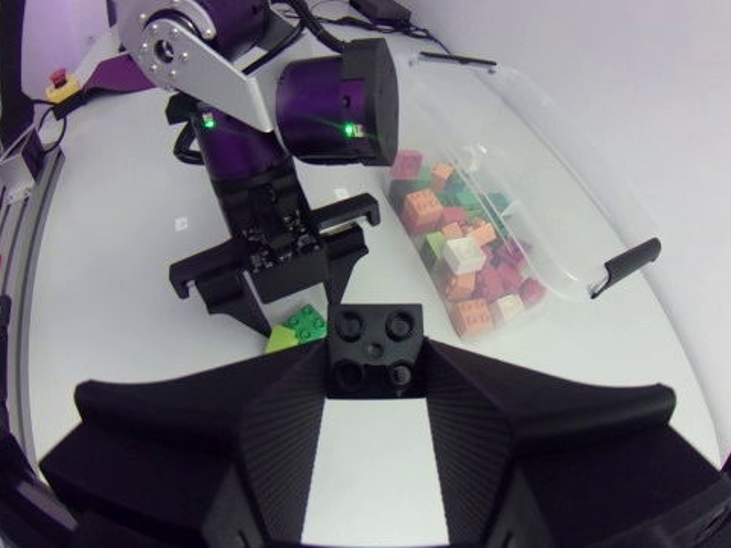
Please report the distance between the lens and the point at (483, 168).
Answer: roughly 217 mm
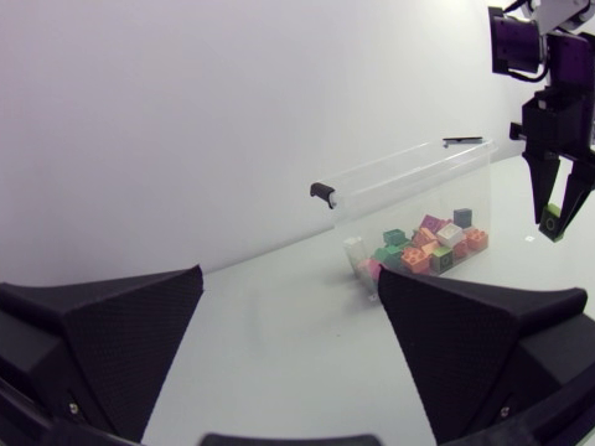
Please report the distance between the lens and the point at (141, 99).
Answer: roughly 609 mm
